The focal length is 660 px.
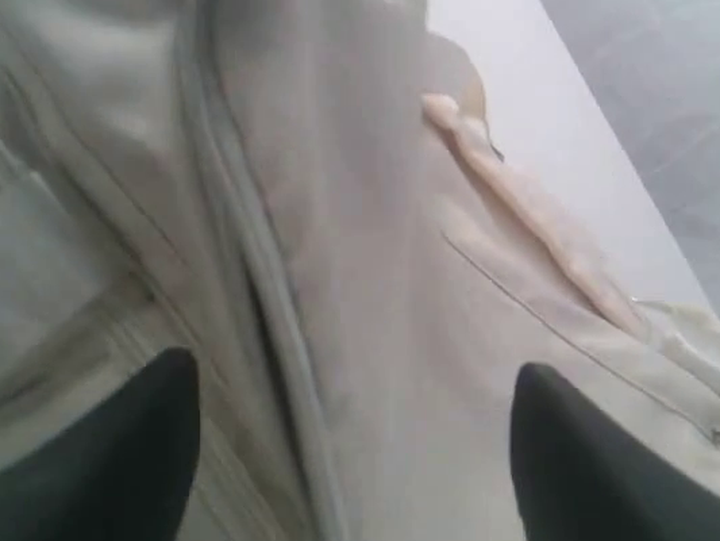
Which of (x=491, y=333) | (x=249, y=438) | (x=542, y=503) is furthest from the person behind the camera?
(x=491, y=333)

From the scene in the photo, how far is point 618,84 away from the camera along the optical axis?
76.7 centimetres

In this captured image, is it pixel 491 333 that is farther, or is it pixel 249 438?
pixel 491 333

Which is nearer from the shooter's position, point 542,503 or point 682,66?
point 542,503

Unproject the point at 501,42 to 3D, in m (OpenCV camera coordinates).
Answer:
(0.140, -0.225, 0.648)

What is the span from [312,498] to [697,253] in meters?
0.647

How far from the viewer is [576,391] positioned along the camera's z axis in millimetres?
105

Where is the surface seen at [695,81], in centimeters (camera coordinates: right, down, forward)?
(35.2, -19.8, 69.5)

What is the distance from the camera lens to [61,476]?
0.253ft

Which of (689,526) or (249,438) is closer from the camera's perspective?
(689,526)

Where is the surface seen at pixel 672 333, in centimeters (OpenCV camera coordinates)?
(18.0, 3.6, 39.0)

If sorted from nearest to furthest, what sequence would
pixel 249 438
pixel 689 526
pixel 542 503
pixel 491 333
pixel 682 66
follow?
pixel 689 526, pixel 542 503, pixel 249 438, pixel 491 333, pixel 682 66

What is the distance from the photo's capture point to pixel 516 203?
41.1 centimetres

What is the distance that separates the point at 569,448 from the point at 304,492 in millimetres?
110

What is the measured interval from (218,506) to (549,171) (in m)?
0.462

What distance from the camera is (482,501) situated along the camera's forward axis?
325 mm

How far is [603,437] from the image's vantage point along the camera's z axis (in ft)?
0.306

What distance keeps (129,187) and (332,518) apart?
10.8 centimetres

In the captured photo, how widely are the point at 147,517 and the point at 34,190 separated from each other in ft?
0.415

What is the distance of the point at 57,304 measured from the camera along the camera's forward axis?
192 millimetres

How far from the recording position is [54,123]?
0.624 ft

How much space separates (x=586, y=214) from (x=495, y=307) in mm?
259

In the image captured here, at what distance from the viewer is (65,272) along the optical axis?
19.1 cm
